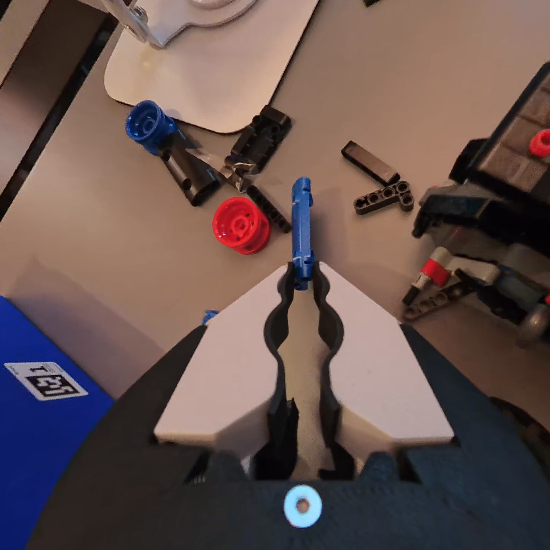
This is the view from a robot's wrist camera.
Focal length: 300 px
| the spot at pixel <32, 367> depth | 20.5 cm |
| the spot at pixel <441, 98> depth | 17.0 cm |
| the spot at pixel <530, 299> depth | 10.2 cm |
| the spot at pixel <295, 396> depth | 16.8 cm |
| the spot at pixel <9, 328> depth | 23.7 cm |
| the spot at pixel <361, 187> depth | 17.8 cm |
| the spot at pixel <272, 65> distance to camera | 21.9 cm |
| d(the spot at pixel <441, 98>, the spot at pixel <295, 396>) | 18.9 cm |
